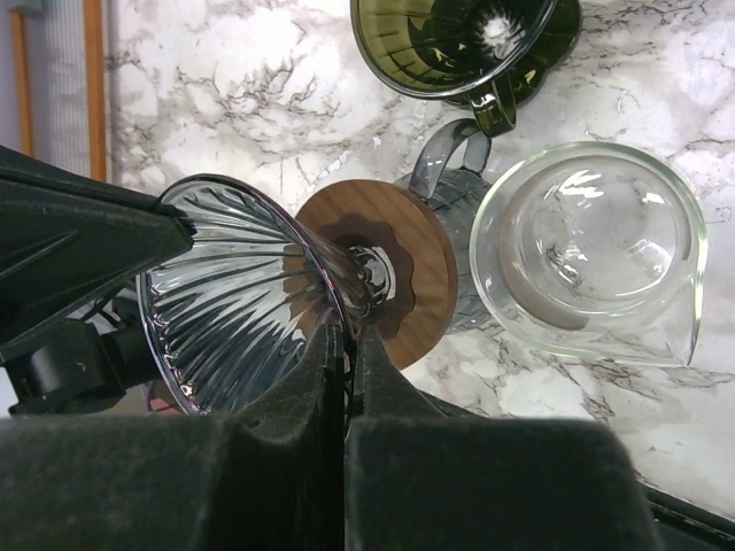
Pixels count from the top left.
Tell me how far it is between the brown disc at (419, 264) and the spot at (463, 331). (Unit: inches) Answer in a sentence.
In the real scene, the brown disc at (419, 264) and the spot at (463, 331) are separated by 5.0 inches, point to point.

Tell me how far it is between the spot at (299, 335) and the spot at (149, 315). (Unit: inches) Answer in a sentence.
In the real scene, the spot at (299, 335) and the spot at (149, 315) are separated by 2.5 inches, point to point.

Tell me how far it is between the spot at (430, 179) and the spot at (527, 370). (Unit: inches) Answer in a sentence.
In the real scene, the spot at (430, 179) and the spot at (527, 370) are separated by 6.0 inches, point to point.

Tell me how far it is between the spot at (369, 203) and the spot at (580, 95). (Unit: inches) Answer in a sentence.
In the real scene, the spot at (369, 203) and the spot at (580, 95) are separated by 5.7 inches, point to point.

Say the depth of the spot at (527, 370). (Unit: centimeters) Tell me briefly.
The spot at (527, 370) sits 29.8 centimeters from the camera.

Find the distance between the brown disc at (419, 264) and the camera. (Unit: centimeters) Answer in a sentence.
Seen from the camera, the brown disc at (419, 264) lies at a depth of 20.7 centimeters.

